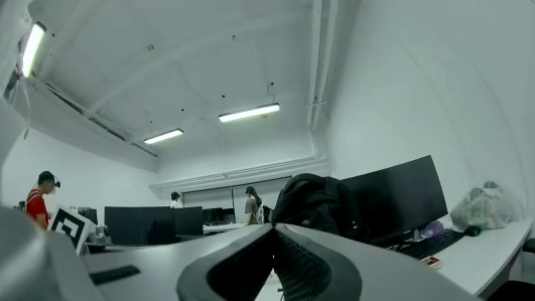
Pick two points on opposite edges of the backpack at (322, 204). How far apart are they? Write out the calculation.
Real size ~ 29.3 cm
Opposite edges: (279, 195), (359, 212)
Apparent size = sqrt((359 - 279)**2 + (212 - 195)**2) = 82 px
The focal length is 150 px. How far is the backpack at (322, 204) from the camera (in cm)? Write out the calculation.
Depth = focal length * real size / apparent size = 150 * 29.3 / 82 = 53.6 cm
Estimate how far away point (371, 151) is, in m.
1.750
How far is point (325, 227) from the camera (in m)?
0.447
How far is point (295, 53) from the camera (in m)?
2.272
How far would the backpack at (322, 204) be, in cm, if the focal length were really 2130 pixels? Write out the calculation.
Depth = focal length * real size / apparent size = 2130 * 29.3 / 82 = 761.1 cm
